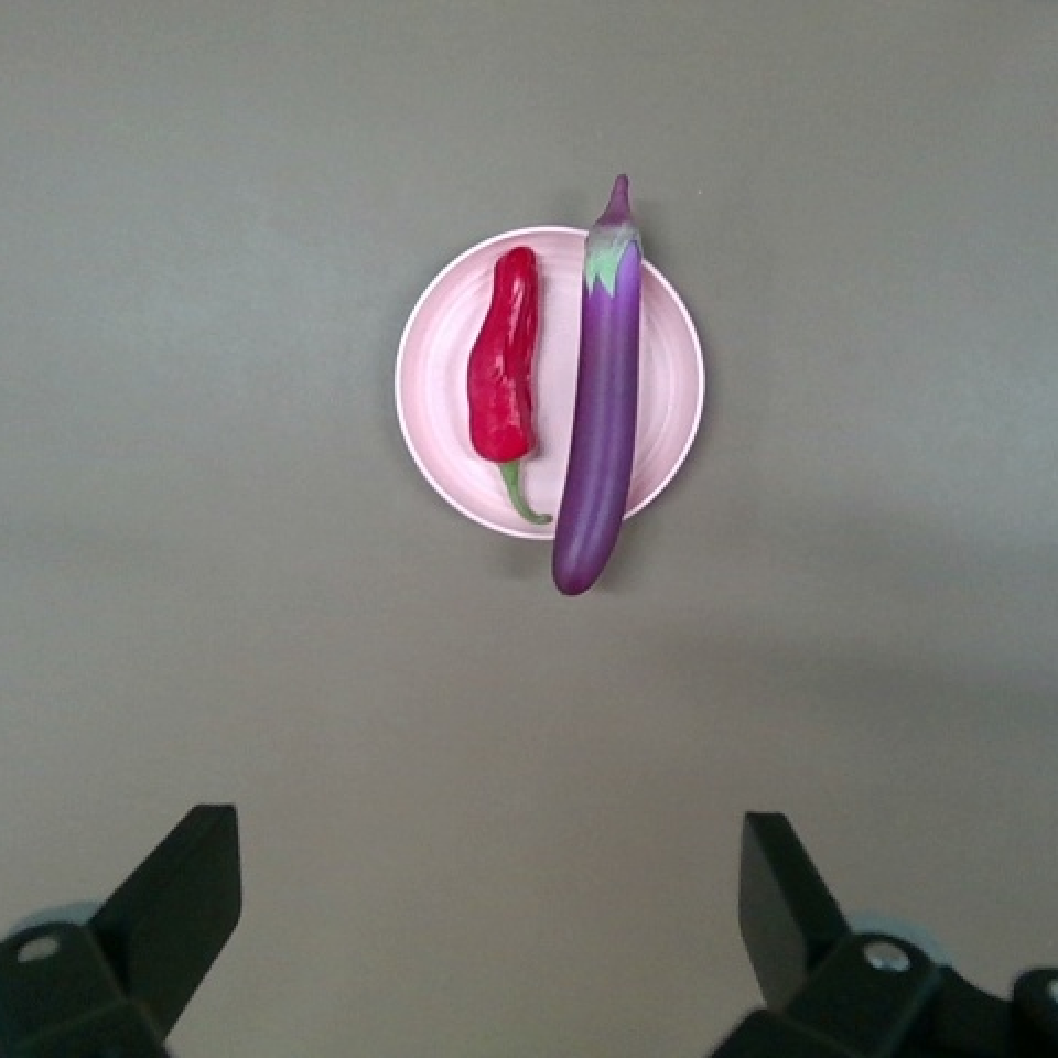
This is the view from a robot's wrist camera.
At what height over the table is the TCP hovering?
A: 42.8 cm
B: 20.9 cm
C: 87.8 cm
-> A
